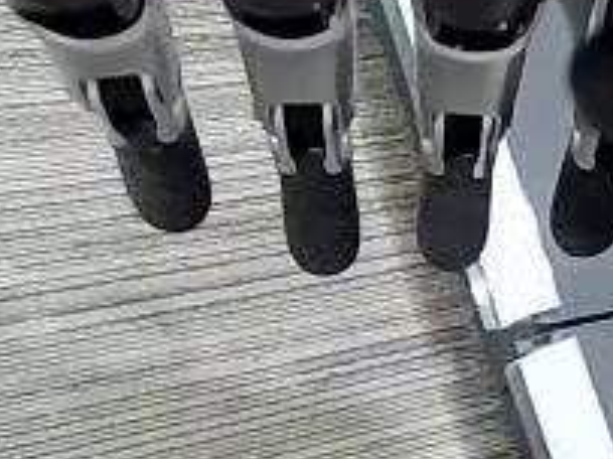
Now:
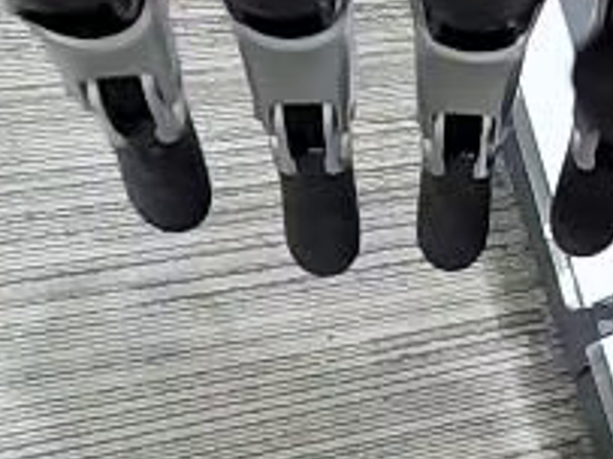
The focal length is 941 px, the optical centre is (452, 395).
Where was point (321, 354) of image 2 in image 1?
[248, 376]
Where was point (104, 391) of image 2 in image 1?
[28, 418]
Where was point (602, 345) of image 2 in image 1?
[520, 364]
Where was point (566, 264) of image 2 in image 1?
[496, 283]
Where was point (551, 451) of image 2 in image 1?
out of view
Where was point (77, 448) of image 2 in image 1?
out of view
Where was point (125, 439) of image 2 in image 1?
out of view
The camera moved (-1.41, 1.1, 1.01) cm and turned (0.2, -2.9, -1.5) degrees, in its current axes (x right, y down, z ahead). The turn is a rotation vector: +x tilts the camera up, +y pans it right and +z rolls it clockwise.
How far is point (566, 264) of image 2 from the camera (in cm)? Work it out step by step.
Match in image 1: (496, 283)
Lens distortion: small
Without the rotation = (496, 283) rotated by (-0.2, 2.9, 1.5) degrees = (547, 288)
Parallax in y = 288 − 264 = 24 px
Pixels from centre = 288 − 395 = -107 px
Depth = (focal length × move down − pixels from centre × move ahead) / parallax = (941 × 1.1 − (-107) × 1.01) / 24 = (1035.1 − (-108.07)) / 24 = 1143.17 / 24 = 47.6 cm
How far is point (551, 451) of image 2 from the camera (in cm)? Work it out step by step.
Match in image 1: out of view, so can't triangulate
Estimated depth ≈ 57.7 cm
